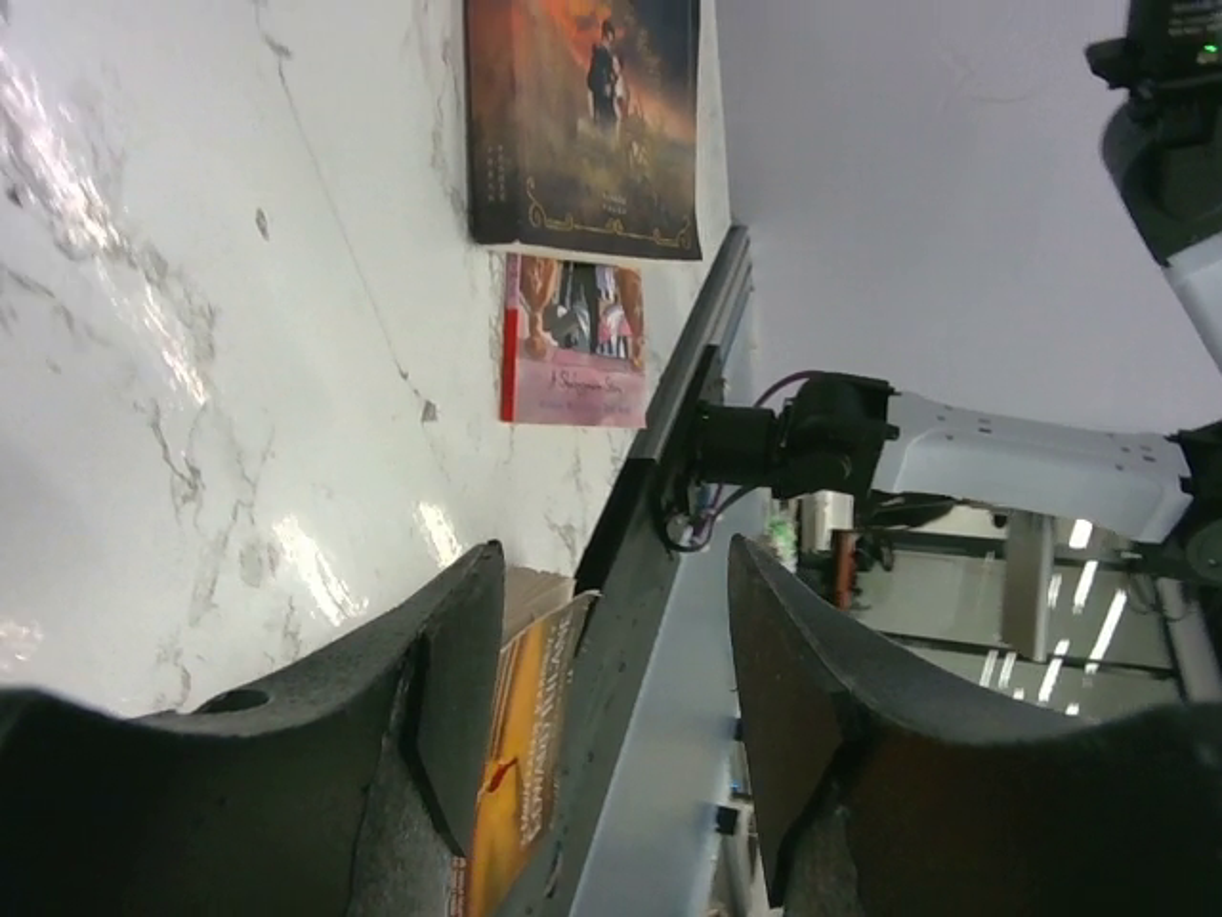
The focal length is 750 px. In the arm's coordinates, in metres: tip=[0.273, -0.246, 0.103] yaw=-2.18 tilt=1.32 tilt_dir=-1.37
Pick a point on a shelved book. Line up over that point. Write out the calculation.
Shelved book: pixel (579, 85)
Where the gripper would land: (235, 524)
Gap right in the picture ≈ 0.146 m
Gap up in the picture ≈ 0.153 m
Picture right, in the arm's axes = (cos(yaw), sin(yaw)) = (cos(-2.18), sin(-2.18)) = (-0.572, -0.820)
Picture up, in the arm's axes = (-sin(yaw), cos(yaw)) = (0.820, -0.572)
Move = gap right · picture right + gap up · picture up = 0.146 · (-0.572, -0.820) + 0.153 · (0.820, -0.572) = (0.042, -0.207) m
Target = tip + move = (0.273, -0.246) + (0.042, -0.207) = (0.315, -0.453) m
Length of the move = √(0.042² + (-0.207)²) = 0.211 m
Lined up before the move (within 0.02 m)? 0.211 ≥ 0.02, so no
